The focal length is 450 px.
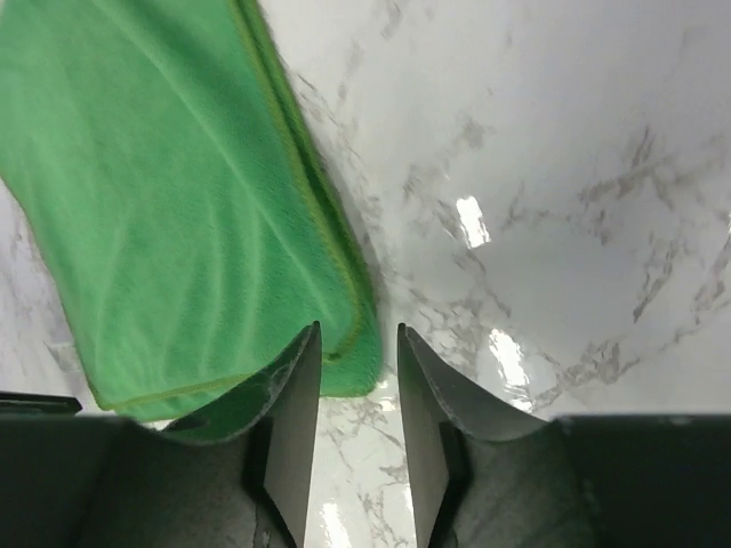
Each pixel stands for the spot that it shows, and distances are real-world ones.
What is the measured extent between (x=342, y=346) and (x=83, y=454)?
15.5cm

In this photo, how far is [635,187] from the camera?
0.403ft

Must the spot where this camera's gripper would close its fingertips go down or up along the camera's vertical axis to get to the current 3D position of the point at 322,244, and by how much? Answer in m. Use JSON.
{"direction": "up", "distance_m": 0.033}

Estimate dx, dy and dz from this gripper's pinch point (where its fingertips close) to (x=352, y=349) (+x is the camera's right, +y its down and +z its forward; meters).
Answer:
(-0.003, 0.010, 0.037)

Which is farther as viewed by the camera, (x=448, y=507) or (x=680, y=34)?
(x=680, y=34)

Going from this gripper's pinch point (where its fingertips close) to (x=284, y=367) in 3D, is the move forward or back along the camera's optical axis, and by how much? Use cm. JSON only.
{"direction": "back", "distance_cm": 4.3}

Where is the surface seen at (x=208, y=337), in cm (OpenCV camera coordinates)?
(-8.4, 3.4, 24.3)

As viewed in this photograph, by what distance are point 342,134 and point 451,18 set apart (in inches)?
2.20

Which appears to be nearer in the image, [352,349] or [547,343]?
[547,343]

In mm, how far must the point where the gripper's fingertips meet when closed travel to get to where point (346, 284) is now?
31

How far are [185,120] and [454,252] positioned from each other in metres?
0.143

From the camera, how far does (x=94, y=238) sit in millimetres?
290

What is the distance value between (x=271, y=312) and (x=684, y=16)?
176 millimetres

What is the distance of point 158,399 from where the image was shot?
0.965 ft

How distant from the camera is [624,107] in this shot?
12.0 cm

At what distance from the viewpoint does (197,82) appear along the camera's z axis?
0.188m

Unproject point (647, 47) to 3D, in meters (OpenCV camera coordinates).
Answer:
(0.073, -0.059, 0.114)

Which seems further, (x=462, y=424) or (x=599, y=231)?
(x=599, y=231)

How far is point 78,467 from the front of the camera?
32 mm

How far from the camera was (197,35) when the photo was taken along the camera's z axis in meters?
0.190

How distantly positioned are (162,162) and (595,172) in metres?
0.200

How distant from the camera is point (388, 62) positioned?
0.155 m

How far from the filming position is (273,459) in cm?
7.5

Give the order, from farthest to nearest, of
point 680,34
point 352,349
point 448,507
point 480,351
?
point 352,349 → point 480,351 → point 680,34 → point 448,507

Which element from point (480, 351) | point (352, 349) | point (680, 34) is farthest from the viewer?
point (352, 349)

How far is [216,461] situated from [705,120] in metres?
0.134

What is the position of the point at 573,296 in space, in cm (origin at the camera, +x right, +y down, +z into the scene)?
(6.6, 0.7, 13.9)
